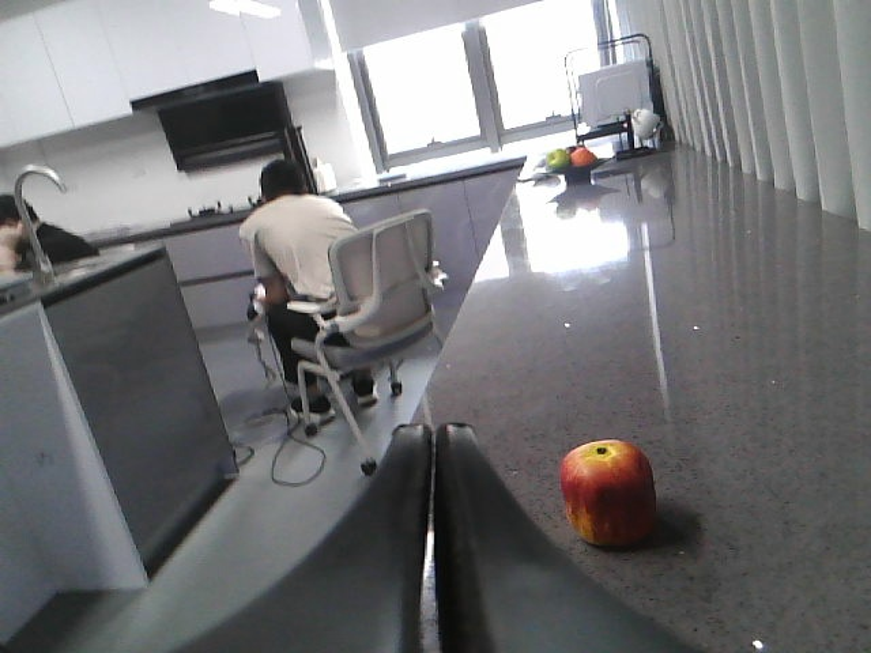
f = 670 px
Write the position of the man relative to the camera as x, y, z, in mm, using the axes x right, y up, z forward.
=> (-525, 262, 2451)
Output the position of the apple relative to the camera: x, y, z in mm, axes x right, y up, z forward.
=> (120, -118, 467)
